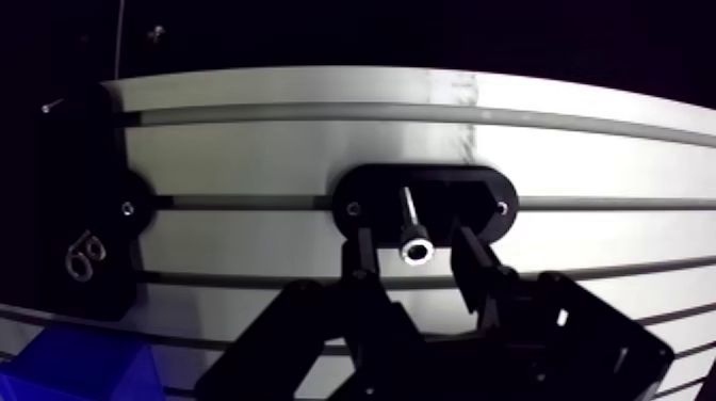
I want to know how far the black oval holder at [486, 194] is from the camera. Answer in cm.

21.3 cm

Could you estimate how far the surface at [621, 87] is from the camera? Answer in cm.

20.4 cm

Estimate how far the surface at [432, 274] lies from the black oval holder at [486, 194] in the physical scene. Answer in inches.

2.3 in

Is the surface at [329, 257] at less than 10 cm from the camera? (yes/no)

No

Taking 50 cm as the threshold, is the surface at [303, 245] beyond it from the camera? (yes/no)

No

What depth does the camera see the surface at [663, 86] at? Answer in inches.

8.0 in

